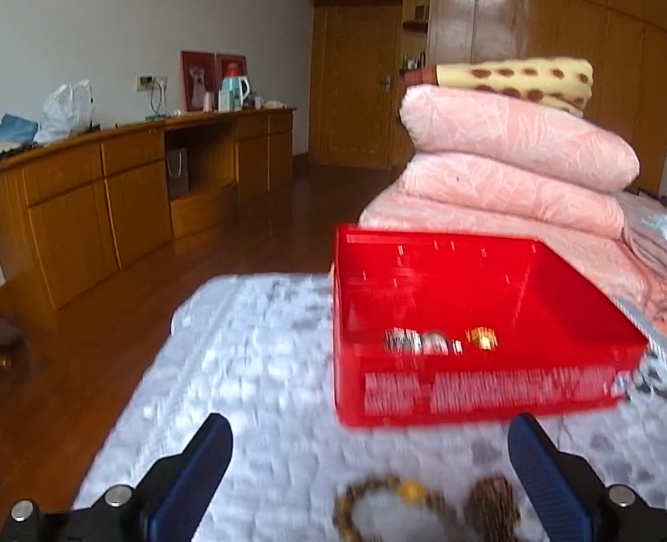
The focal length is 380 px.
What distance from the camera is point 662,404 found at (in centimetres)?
23.9

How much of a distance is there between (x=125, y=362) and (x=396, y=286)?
38.26 inches

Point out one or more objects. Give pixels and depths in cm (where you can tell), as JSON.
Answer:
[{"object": "red plastic box", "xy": [481, 396], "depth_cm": 22.9}, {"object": "brown bead bracelet", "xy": [388, 501]}, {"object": "brown bead string", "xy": [500, 520]}, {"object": "wooden sideboard", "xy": [120, 191], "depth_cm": 143.4}]

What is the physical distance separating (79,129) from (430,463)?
1682 mm

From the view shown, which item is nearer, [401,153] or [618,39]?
[618,39]

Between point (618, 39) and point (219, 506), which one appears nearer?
point (219, 506)

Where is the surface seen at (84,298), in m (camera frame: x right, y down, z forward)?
(-1.054, 0.077, 1.362)

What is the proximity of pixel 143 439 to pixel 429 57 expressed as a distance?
3.521 meters

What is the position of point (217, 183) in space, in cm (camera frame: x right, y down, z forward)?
(-68.2, -52.6, 214.7)

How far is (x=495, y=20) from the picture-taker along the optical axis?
2.596 metres

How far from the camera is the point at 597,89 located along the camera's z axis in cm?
248.7

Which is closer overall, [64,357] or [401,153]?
[64,357]

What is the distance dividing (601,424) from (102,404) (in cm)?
110.1

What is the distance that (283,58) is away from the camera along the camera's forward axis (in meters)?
3.317

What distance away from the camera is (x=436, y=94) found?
896 mm

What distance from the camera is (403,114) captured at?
94.9 centimetres

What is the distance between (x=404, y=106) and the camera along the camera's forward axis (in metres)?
0.932

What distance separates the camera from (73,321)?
1.226m
